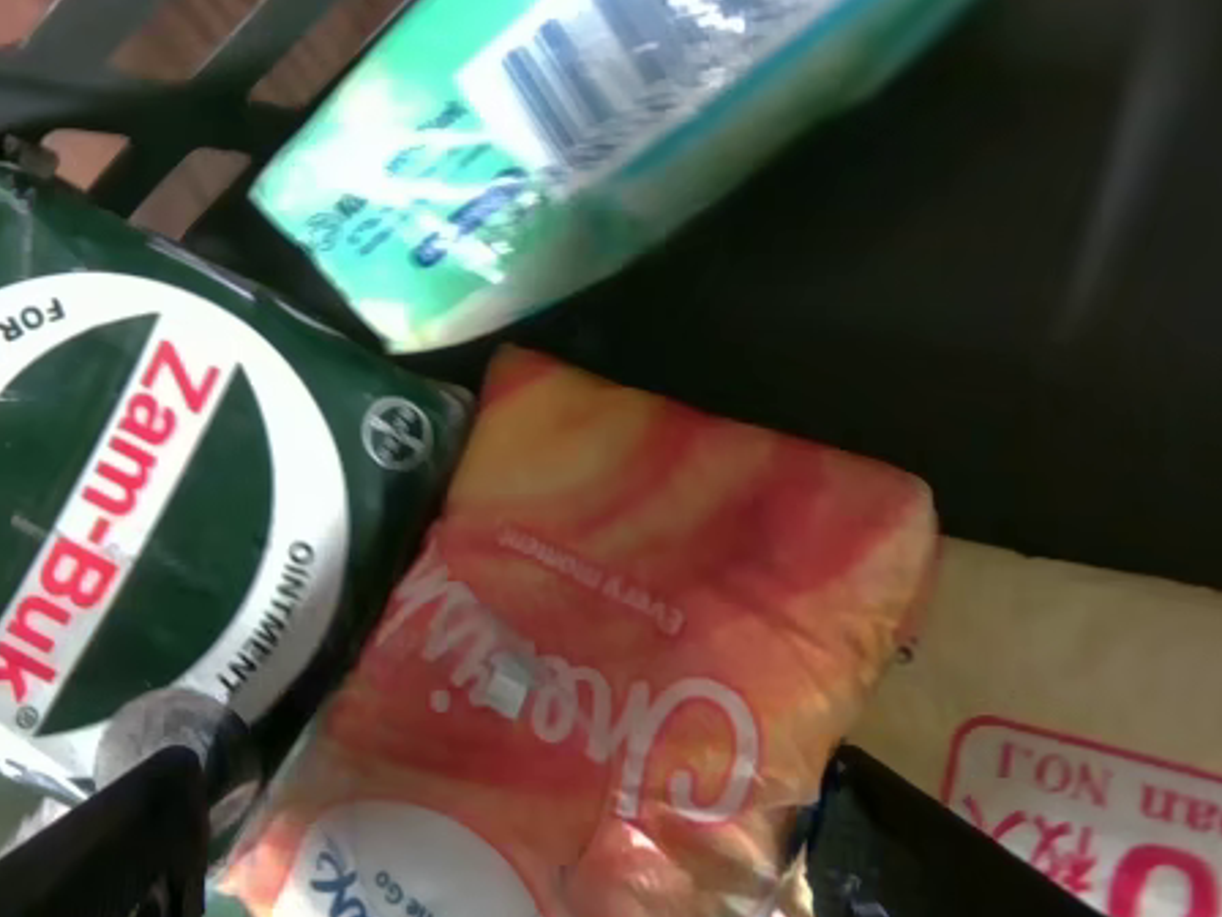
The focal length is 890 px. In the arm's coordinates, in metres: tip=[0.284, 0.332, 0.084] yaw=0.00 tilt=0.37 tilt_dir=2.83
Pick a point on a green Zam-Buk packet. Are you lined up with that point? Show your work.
Green Zam-Buk packet: pixel (85, 511)
Where the gripper would land: (487, 797)
Offset right in the picture ~ -0.047 m
Offset up in the picture ~ 0.027 m
Picture right, in the arm's axes = (cos(yaw), sin(yaw)) = (cos(0.00), sin(0.00)) = (1.000, 0.000)
Picture up, in the arm's axes = (-sin(yaw), cos(yaw)) = (0.000, 1.000)
Move = offset right * picture right + offset up * picture up = -0.047 * (1.000, 0.000) + 0.027 * (0.000, 1.000) = (-0.047, 0.027) m
New position = tip + move = (0.284, 0.332) + (-0.047, 0.027) = (0.237, 0.359) m
Length of the move = sqrt((-0.047)**2 + 0.027**2) = 0.054 m
Lined up (within 0.02 m)? 0.054 >= 0.02, so no
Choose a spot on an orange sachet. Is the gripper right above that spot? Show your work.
Orange sachet: pixel (656, 672)
Where the gripper would land: (487, 797)
Offset right in the picture ~ 0.016 m
Offset up in the picture ~ 0.019 m
Picture right, in the arm's axes = (cos(yaw), sin(yaw)) = (cos(0.00), sin(0.00)) = (1.000, 0.000)
Picture up, in the arm's axes = (-sin(yaw), cos(yaw)) = (0.000, 1.000)
Move = offset right * picture right + offset up * picture up = 0.016 * (1.000, 0.000) + 0.019 * (0.000, 1.000) = (0.016, 0.019) m
New position = tip + move = (0.284, 0.332) + (0.016, 0.019) = (0.300, 0.351) m
Length of the move = sqrt(0.016**2 + 0.019**2) = 0.025 m
Lined up (within 0.02 m)? 0.025 >= 0.02, so no
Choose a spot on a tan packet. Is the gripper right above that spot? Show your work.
Tan packet: pixel (1146, 730)
Where the gripper would land: (487, 797)
Offset right in the picture ~ 0.066 m
Offset up in the picture ~ 0.007 m
Picture right, in the arm's axes = (cos(yaw), sin(yaw)) = (cos(0.00), sin(0.00)) = (1.000, 0.000)
Picture up, in the arm's axes = (-sin(yaw), cos(yaw)) = (0.000, 1.000)
Move = offset right * picture right + offset up * picture up = 0.066 * (1.000, 0.000) + 0.007 * (0.000, 1.000) = (0.066, 0.007) m
New position = tip + move = (0.284, 0.332) + (0.066, 0.007) = (0.350, 0.339) m
Length of the move = sqrt(0.066**2 + 0.007**2) = 0.066 m
Lined up (within 0.02 m)? 0.066 >= 0.02, so no
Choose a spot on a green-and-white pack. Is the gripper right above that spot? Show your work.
Green-and-white pack: pixel (571, 129)
Where the gripper would land: (487, 797)
Offset right in the picture ~ 0.002 m
Offset up in the picture ~ 0.067 m
Picture right, in the arm's axes = (cos(yaw), sin(yaw)) = (cos(0.00), sin(0.00)) = (1.000, 0.000)
Picture up, in the arm's axes = (-sin(yaw), cos(yaw)) = (0.000, 1.000)
Move = offset right * picture right + offset up * picture up = 0.002 * (1.000, 0.000) + 0.067 * (0.000, 1.000) = (0.002, 0.067) m
New position = tip + move = (0.284, 0.332) + (0.002, 0.067) = (0.286, 0.399) m
Length of the move = sqrt(0.002**2 + 0.067**2) = 0.067 m
Lined up (within 0.02 m)? 0.067 >= 0.02, so no
